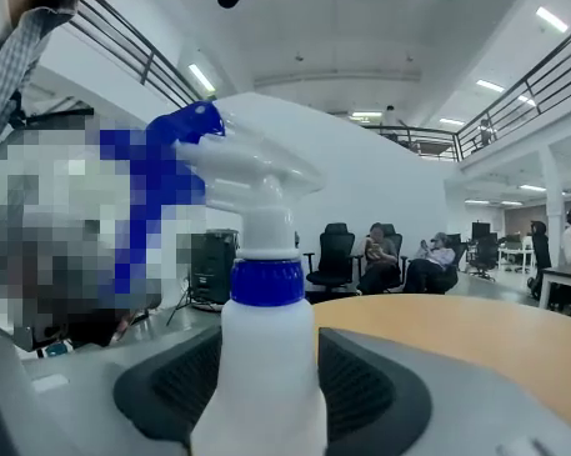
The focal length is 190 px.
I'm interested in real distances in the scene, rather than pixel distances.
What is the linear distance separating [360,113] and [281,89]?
251.2 centimetres

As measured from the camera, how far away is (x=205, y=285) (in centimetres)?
175.5

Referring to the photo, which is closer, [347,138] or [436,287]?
[436,287]

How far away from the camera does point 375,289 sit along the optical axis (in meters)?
1.772

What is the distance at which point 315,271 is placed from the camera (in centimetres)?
224.8

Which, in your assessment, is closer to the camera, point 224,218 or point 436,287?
point 436,287

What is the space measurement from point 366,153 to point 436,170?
1.102 metres

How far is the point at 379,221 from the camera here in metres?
2.335

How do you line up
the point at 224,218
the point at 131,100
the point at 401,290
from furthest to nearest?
the point at 224,218 > the point at 401,290 > the point at 131,100

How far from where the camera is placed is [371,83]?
13.988 ft

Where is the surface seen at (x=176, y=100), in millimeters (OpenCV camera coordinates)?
(-1577, -1924, 2272)

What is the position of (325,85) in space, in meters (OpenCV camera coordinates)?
(1.128, -3.921, 4.515)

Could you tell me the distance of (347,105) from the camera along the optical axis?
5283 mm

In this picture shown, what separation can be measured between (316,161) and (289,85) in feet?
12.025

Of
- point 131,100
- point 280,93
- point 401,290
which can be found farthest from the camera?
point 280,93

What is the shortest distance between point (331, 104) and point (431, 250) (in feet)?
17.215

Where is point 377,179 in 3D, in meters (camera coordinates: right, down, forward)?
(1.236, -0.660, 2.376)

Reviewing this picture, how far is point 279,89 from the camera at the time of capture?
466.1 cm

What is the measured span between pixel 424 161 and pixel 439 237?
44.03 inches

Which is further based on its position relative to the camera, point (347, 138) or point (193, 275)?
point (347, 138)

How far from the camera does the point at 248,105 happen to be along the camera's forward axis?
2638 mm

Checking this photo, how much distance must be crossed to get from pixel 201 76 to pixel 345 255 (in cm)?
505.6

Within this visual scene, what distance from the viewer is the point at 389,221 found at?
2321 millimetres
